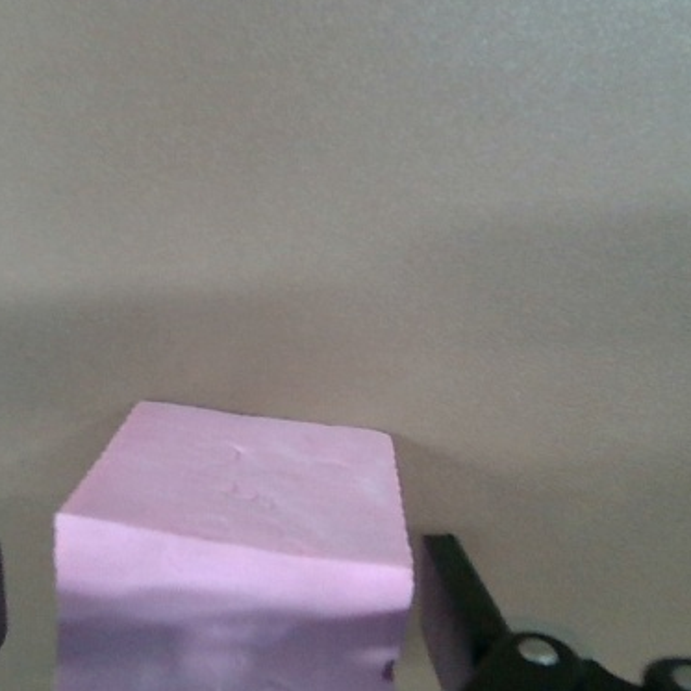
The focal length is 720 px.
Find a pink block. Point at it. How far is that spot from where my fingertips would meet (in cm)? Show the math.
Where the fingertips would meet: at (214, 547), depth ≈ 16.4 cm
Pink block: at (234, 575), depth ≈ 12.0 cm
Forward = object depth - fingertip depth = 12.0 - 16.4 = -4.4 cm
Right of the fingertips ≈ 0.6 cm
Down from the fingertips ≈ -1.1 cm
Distance = √(forward² + right² + down²) = √((-4.4)² + 0.6² + (-1.1)²) = 4.6 cm
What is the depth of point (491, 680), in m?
0.098
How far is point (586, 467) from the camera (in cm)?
16.9
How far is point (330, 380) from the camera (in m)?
0.172
